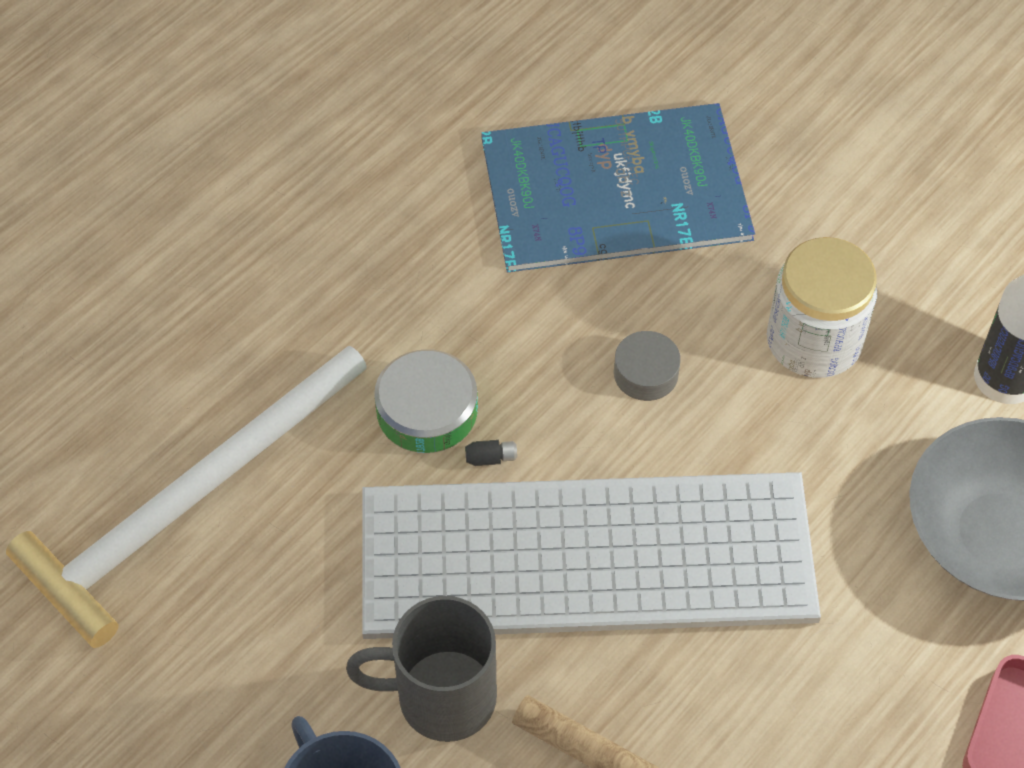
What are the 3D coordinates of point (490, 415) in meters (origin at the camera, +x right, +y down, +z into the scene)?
(-0.018, 0.026, 1.625)

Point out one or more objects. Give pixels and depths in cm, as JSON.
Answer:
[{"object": "can", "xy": [426, 401], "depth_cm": 159.2}, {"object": "mug", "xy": [438, 658], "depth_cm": 150.5}]

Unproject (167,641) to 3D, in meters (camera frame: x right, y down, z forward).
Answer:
(-0.270, 0.202, 1.517)

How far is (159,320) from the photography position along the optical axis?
5.498 feet

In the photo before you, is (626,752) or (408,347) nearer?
(626,752)

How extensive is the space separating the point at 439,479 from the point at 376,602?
0.423 feet

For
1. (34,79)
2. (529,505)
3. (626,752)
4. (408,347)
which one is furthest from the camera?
(34,79)

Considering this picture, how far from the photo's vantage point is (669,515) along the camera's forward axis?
1.556 m

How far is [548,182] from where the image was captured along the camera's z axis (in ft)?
5.712

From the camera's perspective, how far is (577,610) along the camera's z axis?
1.512 m

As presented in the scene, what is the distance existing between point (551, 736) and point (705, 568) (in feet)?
0.616

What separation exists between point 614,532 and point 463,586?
12.9 cm

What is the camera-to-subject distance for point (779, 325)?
5.285 ft

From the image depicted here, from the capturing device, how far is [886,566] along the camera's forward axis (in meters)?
1.551

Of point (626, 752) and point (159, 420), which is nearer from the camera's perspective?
point (626, 752)

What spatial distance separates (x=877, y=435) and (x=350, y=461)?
439 millimetres

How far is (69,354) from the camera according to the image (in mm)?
1658

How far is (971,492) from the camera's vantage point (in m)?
1.581
